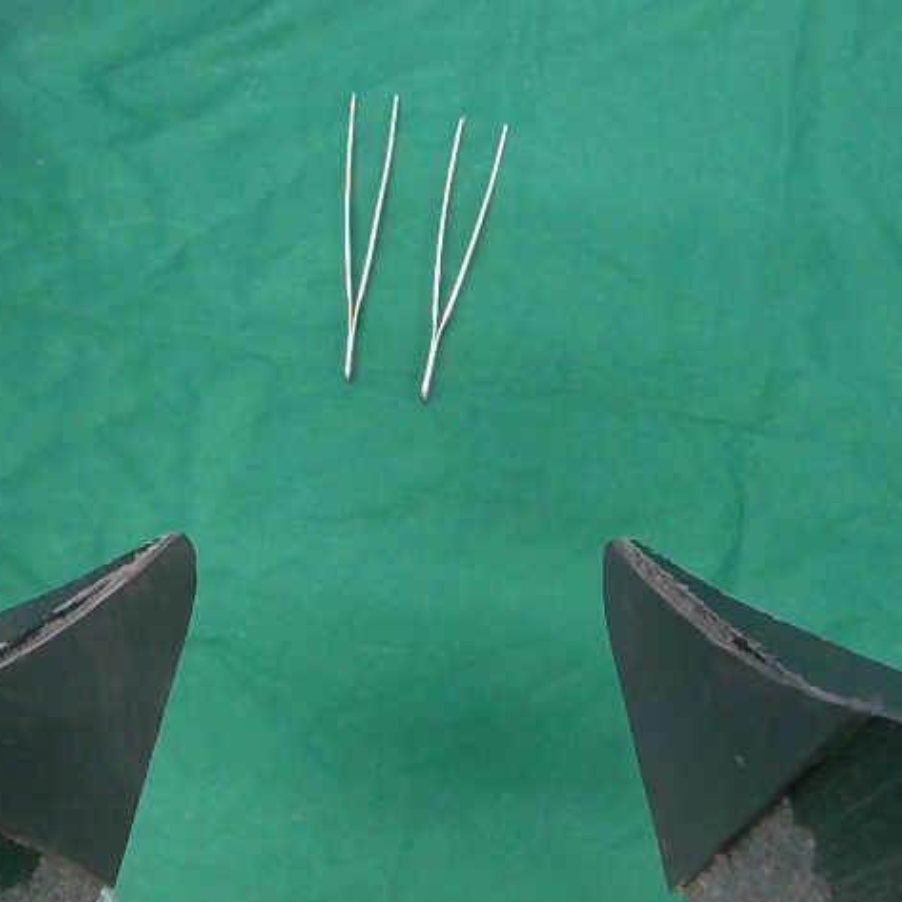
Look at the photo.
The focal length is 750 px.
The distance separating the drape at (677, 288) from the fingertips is 0.239 m.
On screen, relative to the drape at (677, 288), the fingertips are lower.
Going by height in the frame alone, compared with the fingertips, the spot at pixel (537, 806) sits lower.
